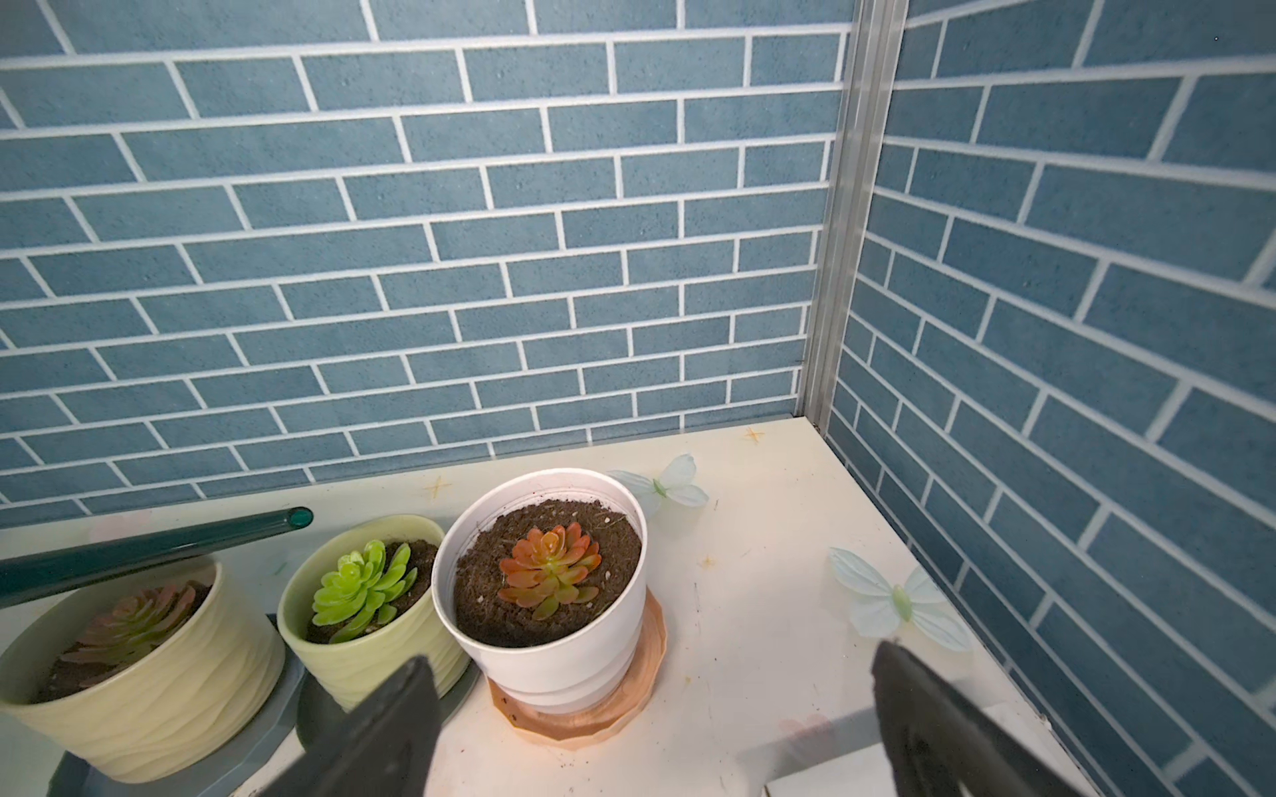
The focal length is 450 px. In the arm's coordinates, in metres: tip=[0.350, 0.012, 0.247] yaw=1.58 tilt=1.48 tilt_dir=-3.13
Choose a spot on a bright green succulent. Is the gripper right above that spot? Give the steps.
Bright green succulent: at (356, 593)
Going straight down, the gripper lands: below the image
Error right in the image: about -0.197 m
Error up in the image: about 0.134 m
Image right, in the arm's axes = (cos(yaw), sin(yaw)) = (cos(1.58), sin(1.58)) = (-0.009, 1.000)
Image up, in the arm's axes = (-sin(yaw), cos(yaw)) = (-1.000, -0.009)
Move = error right * image right + error up * image up = -0.197 * (-0.009, 1.000) + 0.134 * (-1.000, -0.009) = (-0.132, -0.198) m
Goal = tip + move = (0.350, 0.012) + (-0.132, -0.198) = (0.218, -0.186) m
Distance to move = sqrt((-0.132)^2 + (-0.198)^2) = 0.238 m
Lined up (within 0.02 m)? 0.238 >= 0.02, so no
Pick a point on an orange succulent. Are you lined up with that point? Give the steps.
Orange succulent: at (555, 557)
Going straight down, the gripper lands: below the image
Error right in the image: about -0.066 m
Error up in the image: about 0.141 m
Image right, in the arm's axes = (cos(yaw), sin(yaw)) = (cos(1.58), sin(1.58)) = (-0.009, 1.000)
Image up, in the arm's axes = (-sin(yaw), cos(yaw)) = (-1.000, -0.009)
Move = error right * image right + error up * image up = -0.066 * (-0.009, 1.000) + 0.141 * (-1.000, -0.009) = (-0.140, -0.067) m
Goal = tip + move = (0.350, 0.012) + (-0.140, -0.067) = (0.210, -0.055) m
Distance to move = sqrt((-0.140)^2 + (-0.067)^2) = 0.155 m
Lined up (within 0.02 m)? 0.155 >= 0.02, so no
